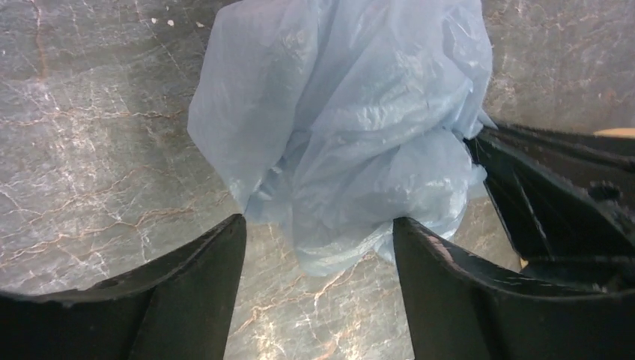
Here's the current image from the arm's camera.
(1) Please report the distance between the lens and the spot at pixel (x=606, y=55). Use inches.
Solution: 13.1 inches
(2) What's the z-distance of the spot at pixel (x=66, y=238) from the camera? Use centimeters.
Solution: 16.3 centimeters
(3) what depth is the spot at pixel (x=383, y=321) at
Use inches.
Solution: 11.4 inches
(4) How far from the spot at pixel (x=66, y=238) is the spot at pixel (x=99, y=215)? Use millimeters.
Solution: 19 millimeters
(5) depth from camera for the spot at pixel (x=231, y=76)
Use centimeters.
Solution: 13.5 centimeters
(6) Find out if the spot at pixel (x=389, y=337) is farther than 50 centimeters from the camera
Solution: no
